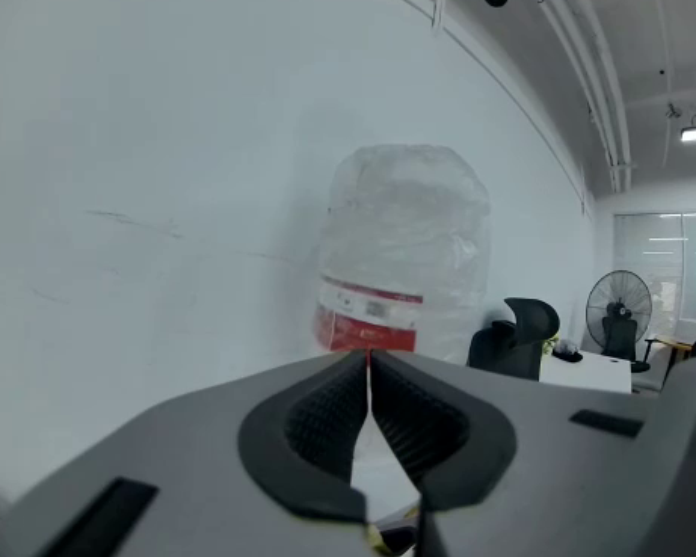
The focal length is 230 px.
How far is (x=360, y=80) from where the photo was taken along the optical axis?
0.409 metres

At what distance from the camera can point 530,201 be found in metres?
0.871

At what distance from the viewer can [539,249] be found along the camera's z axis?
3.178 ft

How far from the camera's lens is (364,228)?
249 mm

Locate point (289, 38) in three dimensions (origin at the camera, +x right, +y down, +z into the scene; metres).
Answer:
(-0.140, -0.505, 0.320)

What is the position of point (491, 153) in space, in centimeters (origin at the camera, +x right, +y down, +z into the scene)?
(53.9, -45.6, 67.3)

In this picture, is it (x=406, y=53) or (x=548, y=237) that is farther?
(x=548, y=237)

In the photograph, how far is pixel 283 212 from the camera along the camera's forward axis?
0.387 metres

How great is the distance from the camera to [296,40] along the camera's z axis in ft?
1.075

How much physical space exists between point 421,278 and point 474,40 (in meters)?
1.201

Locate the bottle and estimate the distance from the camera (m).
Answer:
(400, 249), 0.240 m

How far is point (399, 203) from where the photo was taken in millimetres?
230

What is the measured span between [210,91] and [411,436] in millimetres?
519

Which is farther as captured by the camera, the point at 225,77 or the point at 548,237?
the point at 548,237

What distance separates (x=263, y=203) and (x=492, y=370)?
804mm

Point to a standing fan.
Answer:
(619, 305)

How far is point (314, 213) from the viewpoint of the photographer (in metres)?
0.412

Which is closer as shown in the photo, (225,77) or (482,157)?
(225,77)

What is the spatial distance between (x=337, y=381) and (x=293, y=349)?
37.0 centimetres
